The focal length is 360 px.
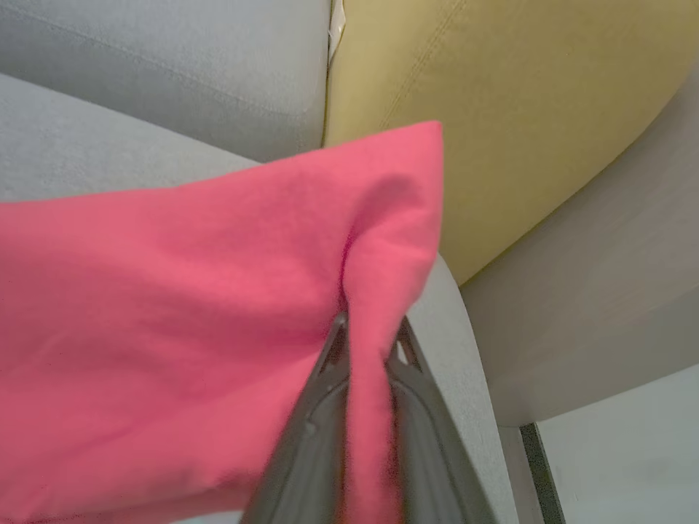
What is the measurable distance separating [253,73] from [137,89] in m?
0.139

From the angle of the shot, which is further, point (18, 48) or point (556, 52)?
point (18, 48)

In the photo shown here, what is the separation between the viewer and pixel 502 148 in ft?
1.323

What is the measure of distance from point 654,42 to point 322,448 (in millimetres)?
465

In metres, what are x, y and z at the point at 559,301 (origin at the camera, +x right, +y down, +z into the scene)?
(0.282, 0.053, 0.464)

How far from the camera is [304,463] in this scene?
58 millimetres

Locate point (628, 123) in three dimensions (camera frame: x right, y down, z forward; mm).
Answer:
(304, -152, 381)

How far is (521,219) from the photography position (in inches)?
19.07

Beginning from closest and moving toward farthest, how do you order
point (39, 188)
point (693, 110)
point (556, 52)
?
point (39, 188) → point (556, 52) → point (693, 110)

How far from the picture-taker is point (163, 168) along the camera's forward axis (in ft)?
0.929

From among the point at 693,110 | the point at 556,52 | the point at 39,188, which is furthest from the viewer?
the point at 693,110

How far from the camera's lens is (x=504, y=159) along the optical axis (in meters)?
0.413

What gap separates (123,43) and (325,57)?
36.1 cm

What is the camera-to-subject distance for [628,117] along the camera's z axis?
37.6 centimetres

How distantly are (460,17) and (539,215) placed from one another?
0.882 feet

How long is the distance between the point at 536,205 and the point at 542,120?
0.123 meters

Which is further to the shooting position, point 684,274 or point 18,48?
point 18,48

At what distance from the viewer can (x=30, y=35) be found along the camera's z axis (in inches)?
14.91

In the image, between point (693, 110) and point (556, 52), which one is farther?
point (693, 110)

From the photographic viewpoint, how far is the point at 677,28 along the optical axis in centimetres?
32.5

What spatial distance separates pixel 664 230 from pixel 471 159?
22.1 cm

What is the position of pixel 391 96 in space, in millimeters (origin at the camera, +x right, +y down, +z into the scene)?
(45, -178, 398)

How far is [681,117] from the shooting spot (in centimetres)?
38.1
